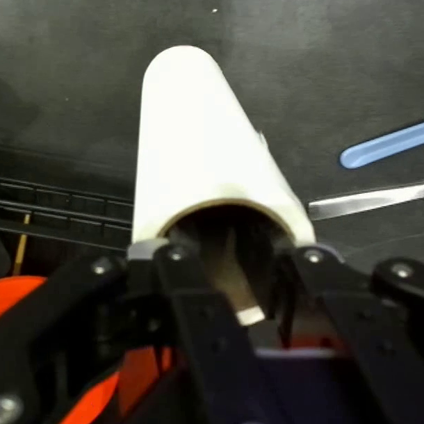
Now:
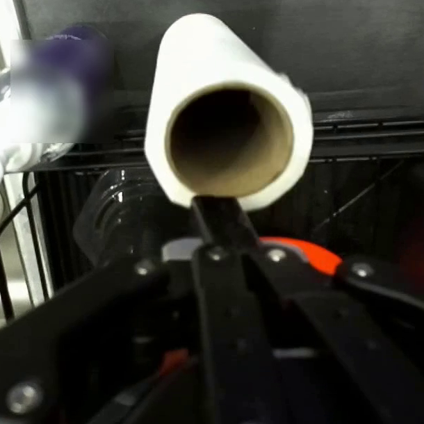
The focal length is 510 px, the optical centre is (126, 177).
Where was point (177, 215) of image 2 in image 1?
out of view
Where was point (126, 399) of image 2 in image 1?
on the gripper
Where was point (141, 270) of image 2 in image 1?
on the gripper
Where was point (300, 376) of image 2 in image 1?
on the gripper
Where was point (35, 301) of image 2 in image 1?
out of view
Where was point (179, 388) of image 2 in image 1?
on the gripper
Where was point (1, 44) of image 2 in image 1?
out of view
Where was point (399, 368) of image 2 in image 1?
on the gripper
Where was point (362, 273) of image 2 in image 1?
on the gripper
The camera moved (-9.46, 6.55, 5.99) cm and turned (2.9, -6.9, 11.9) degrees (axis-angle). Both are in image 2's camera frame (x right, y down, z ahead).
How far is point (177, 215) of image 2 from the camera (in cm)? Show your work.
In image 1: out of view, so can't triangulate
Depth ≈ 32.4 cm
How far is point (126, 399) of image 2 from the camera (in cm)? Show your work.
In image 1: it moves with the camera, so can't triangulate
Depth ≈ 11.1 cm
